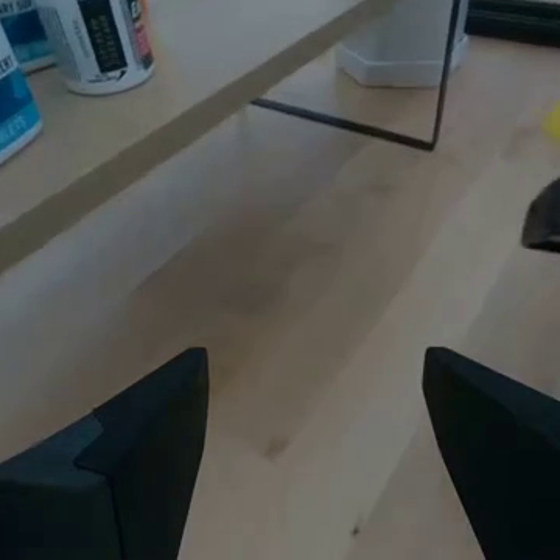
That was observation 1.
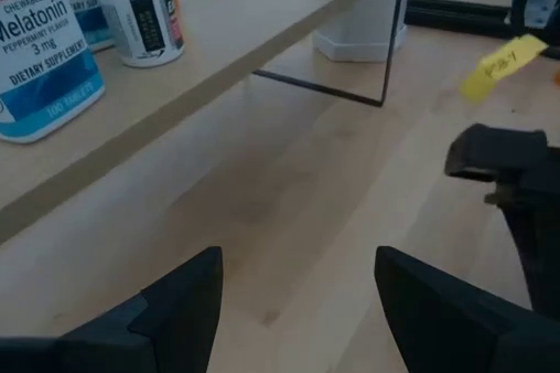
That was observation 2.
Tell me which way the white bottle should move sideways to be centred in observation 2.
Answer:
right
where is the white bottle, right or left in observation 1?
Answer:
left
